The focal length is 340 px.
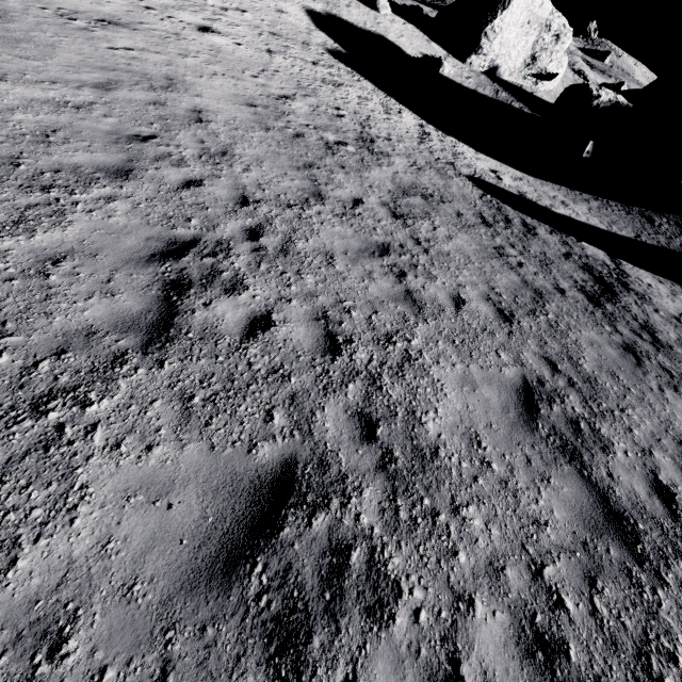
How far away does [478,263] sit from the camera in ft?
28.2

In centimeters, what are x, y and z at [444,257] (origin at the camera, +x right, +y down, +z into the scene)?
(251, -202, 823)

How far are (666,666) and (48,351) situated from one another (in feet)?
21.3

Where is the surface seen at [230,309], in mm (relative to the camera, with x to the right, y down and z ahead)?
(-1521, -434, 4703)

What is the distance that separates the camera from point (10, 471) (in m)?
2.70

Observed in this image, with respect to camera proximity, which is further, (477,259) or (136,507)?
(477,259)

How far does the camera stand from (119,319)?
4.05m

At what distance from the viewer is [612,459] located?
471cm

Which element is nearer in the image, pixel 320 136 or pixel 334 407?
pixel 334 407

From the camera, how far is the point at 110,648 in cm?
219

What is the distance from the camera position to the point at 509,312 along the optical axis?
714cm

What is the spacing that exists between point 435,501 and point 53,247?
5.69m

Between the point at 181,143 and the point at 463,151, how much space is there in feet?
55.2

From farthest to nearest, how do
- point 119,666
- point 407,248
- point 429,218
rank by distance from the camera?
point 429,218, point 407,248, point 119,666

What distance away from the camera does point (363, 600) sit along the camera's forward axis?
274 centimetres

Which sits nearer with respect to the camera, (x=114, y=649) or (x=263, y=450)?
(x=114, y=649)

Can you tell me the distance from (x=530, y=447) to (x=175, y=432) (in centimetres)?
427

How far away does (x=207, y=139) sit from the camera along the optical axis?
8.52m

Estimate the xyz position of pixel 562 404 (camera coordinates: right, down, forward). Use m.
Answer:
(3.45, 0.99, 5.33)

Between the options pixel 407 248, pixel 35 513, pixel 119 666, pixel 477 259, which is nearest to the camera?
pixel 119 666

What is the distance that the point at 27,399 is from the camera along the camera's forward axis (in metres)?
3.11

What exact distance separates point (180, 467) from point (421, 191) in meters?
11.5

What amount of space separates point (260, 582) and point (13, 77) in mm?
10941
